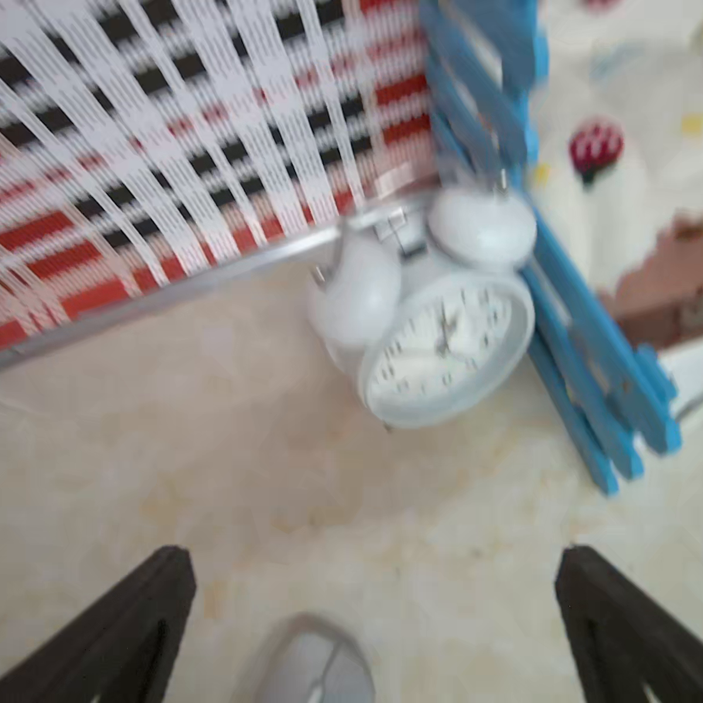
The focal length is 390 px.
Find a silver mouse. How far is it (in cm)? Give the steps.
Position in the image: (314, 659)
Edges: (253, 658), (365, 658)
Size in pixels = 365 - 253 = 112 px
Actual size: about 6.3 cm
Distance from the camera = focal length * actual size / size in pixels = 390 * 6.3 / 112 = 21.9 cm
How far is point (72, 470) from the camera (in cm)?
30.6
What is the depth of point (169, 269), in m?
0.418
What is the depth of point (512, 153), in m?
0.205
